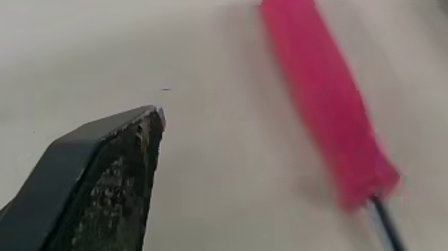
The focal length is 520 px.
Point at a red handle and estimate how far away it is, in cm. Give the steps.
Pixel: (326, 93)
Edge pixels: (295, 107), (354, 79)
Size in pixels = √((354 - 295)² + (107 - 79)²) = 65 px
Physical size ≈ 2.2 cm
Distance from the camera = focal length × physical size / size in pixels = 520 × 2.2 / 65 = 17.6 cm
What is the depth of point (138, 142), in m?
0.089
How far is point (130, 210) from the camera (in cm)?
8.2
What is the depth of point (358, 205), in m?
0.154
